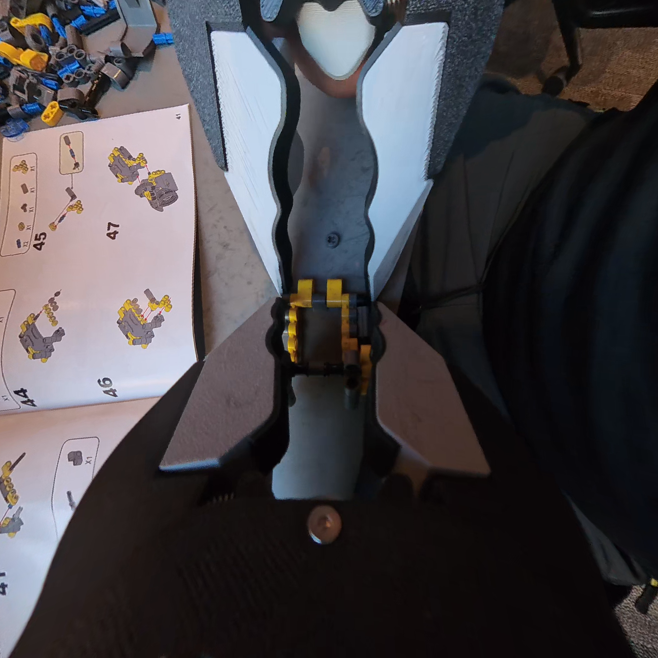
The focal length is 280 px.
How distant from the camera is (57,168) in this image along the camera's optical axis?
17.8 centimetres

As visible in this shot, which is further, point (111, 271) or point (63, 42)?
point (63, 42)

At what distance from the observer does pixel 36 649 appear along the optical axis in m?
0.04

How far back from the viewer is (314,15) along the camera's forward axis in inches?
3.71

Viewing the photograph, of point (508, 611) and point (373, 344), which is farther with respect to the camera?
point (373, 344)

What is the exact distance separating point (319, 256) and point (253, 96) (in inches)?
3.09

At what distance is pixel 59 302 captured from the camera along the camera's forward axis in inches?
6.06

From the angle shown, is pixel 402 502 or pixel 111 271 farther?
pixel 111 271

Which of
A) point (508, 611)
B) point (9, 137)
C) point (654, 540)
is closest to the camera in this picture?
point (508, 611)

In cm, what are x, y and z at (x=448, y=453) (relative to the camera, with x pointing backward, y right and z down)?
(-6.6, 2.8, 2.9)

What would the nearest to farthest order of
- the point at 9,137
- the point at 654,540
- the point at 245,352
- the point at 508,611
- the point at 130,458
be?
the point at 508,611, the point at 130,458, the point at 245,352, the point at 654,540, the point at 9,137

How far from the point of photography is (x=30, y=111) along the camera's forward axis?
0.18m

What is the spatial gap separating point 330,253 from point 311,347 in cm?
5.5

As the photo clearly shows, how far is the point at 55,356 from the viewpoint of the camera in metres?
0.15

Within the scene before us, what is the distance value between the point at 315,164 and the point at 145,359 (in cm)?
14.7

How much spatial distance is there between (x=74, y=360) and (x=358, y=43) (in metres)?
0.19

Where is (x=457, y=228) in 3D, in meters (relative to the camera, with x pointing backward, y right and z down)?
(-0.251, 0.115, -0.090)

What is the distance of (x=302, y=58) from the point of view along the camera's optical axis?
0.12 metres

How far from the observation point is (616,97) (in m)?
0.89

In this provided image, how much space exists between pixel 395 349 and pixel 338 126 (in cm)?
15.2

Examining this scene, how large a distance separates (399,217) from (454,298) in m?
0.16

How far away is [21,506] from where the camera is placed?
0.434 feet

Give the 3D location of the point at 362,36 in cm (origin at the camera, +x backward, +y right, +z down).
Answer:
(-9.7, 1.2, -10.2)
